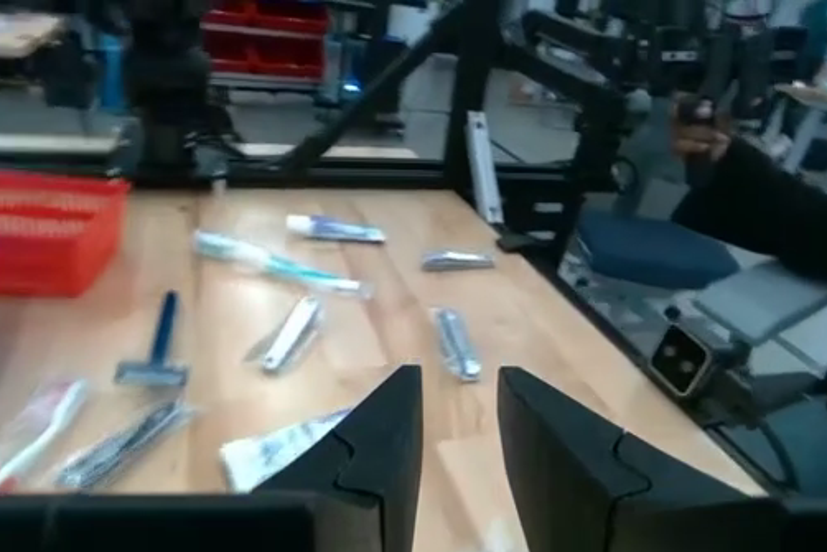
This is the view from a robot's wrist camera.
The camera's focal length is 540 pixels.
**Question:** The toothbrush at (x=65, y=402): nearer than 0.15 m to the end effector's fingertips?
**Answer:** no

